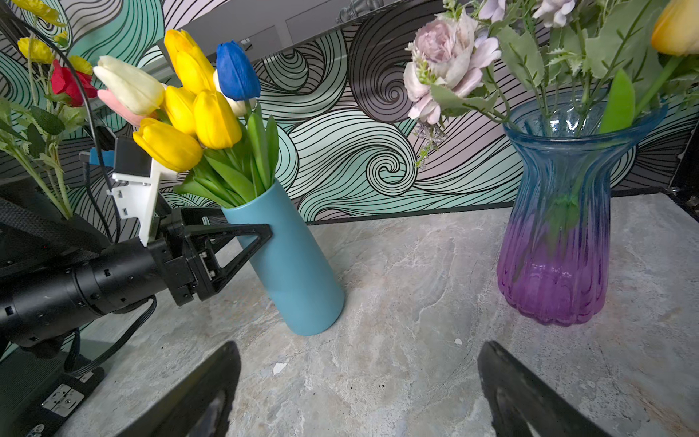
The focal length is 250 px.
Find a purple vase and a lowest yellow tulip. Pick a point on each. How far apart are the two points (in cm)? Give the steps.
Purple vase: at (554, 252), depth ≈ 25.0 cm
Lowest yellow tulip: at (171, 146), depth ≈ 21.1 cm
Difference across the image ≈ 37.3 cm
Depth difference = 25.0 - 21.1 = 3.9 cm
Straight-line distance = √(difference across the image² + depth difference²) = √(37.3² + 3.9²) = 37.5 cm
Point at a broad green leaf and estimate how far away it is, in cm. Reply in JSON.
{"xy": [617, 117], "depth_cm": 16.7}
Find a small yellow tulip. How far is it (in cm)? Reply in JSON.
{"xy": [219, 134], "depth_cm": 22.3}
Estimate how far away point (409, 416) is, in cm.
26.9
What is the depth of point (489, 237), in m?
0.433
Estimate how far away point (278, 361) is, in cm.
36.1
